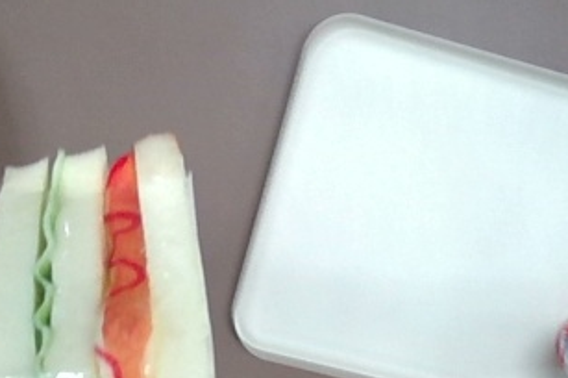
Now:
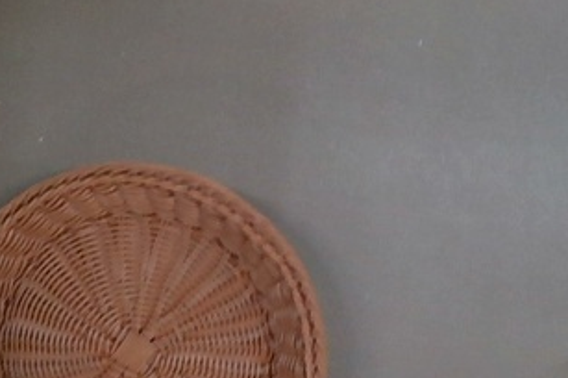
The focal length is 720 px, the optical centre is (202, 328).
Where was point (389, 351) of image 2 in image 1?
[55, 138]
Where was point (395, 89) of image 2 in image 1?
out of view
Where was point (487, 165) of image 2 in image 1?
out of view
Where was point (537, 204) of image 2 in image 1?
out of view
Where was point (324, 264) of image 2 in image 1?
out of view
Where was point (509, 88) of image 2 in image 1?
out of view
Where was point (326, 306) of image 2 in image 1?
out of view
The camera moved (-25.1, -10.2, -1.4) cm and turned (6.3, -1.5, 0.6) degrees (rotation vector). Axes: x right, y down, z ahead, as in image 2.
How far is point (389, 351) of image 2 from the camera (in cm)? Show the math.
In image 1: (55, 138)
Lens distortion: small
Without the rotation = (55, 138) rotated by (-6.3, 1.5, -0.6) degrees = (76, 223)
Shift in x = 76 - 389 = -313 px
Pixels from centre = 76 - 202 = -126 px
Depth = (focal length * move right - pixels from centre * move ahead) / shift = (720 * (-25.1) - (-126) * (-1.4)) / (-313) = (-18072 - 176.4) / (-313) = -18248.4 / (-313) = 58.3 cm
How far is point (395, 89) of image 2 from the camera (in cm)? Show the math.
In image 1: out of view, so can't triangulate
Depth by eye: about 54.6 cm
